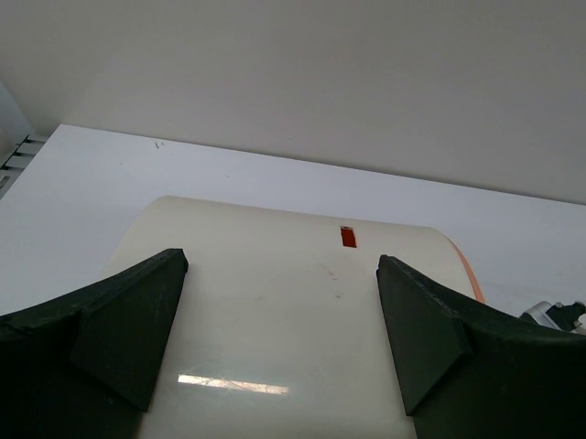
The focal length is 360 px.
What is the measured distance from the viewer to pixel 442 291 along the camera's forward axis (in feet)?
0.344

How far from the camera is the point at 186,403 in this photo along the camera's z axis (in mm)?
117

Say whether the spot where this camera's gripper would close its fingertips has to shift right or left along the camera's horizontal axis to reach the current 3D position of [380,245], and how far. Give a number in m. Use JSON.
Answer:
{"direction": "right", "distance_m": 0.048}

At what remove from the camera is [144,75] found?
1.558 ft

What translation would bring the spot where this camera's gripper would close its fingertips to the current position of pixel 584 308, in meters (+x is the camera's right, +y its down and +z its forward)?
(0.261, 0.058, 0.161)

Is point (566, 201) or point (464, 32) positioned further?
point (566, 201)

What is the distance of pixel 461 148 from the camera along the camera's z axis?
0.530m

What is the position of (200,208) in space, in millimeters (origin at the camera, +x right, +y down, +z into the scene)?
(-46, -7, 179)

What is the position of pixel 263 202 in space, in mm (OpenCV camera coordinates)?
(-42, -29, 507)

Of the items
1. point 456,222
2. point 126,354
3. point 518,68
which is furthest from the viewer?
point 456,222

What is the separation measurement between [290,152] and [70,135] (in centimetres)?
33.5

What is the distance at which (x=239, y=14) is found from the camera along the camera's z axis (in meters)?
0.403

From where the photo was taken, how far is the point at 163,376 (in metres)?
0.122

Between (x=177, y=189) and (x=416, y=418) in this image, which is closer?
(x=416, y=418)

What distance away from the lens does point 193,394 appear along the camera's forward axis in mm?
120

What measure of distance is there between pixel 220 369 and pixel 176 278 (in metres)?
0.039

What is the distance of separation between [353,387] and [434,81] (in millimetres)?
430

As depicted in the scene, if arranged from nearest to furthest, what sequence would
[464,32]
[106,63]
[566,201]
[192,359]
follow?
[192,359], [464,32], [106,63], [566,201]

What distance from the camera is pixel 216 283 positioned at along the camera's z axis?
14.7 centimetres

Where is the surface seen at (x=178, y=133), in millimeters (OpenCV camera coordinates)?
(-176, -138, 550)

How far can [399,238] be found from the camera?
0.180m

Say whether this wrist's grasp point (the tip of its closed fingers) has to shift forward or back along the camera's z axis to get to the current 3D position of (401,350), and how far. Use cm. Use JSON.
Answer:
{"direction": "back", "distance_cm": 2.9}

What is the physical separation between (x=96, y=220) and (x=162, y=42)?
23.7 cm

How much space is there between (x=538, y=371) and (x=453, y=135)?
20.32 inches

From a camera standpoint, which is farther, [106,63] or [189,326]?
[106,63]

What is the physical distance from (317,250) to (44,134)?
0.592m

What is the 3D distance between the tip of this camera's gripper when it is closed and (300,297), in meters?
0.017
